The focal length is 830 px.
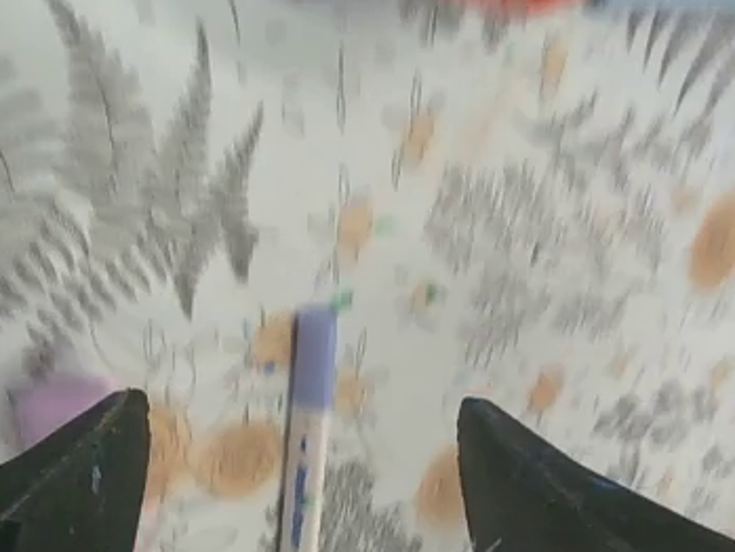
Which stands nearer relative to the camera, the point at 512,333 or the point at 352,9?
the point at 352,9

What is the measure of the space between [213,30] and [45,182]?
58 millimetres

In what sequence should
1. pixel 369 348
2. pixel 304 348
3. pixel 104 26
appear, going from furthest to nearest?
1. pixel 369 348
2. pixel 304 348
3. pixel 104 26

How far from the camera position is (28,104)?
18.9 centimetres

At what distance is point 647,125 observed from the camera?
13.08 inches

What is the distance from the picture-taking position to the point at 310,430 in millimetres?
260

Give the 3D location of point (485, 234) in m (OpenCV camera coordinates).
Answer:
(0.041, -0.014, 0.295)

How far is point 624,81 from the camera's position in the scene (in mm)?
316

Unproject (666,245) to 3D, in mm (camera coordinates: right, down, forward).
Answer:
(128, -13, 366)

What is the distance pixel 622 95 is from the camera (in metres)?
0.318

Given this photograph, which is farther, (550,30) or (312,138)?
(550,30)

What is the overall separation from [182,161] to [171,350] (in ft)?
0.177

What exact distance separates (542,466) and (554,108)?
0.695 ft

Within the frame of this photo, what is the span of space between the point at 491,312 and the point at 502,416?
17.9 centimetres

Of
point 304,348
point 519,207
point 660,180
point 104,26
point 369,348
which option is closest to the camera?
point 104,26

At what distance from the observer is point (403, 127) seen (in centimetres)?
25.9

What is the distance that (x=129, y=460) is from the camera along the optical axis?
0.131 metres

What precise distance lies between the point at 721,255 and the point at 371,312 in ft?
0.673

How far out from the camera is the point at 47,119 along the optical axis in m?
0.192

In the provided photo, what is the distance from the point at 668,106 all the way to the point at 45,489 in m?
0.303

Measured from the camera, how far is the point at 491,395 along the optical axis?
1.064 ft

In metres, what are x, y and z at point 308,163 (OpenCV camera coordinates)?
(-0.017, -0.032, 0.241)

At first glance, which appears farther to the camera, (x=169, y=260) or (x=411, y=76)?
(x=411, y=76)
